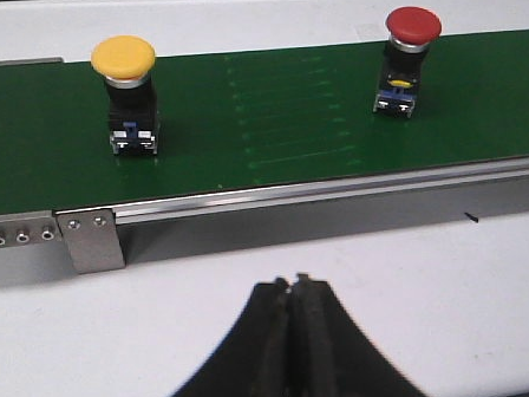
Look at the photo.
> From the camera's view, to catch the red button at pixel (416, 26) before it topples sideways into the yellow button at pixel (122, 58), put the support on its right or left side?
Left
> From the camera's view, a person staring at the yellow button at pixel (122, 58) hears 'look at the red button at pixel (416, 26)'. Which way do they turn, left or right?
Right
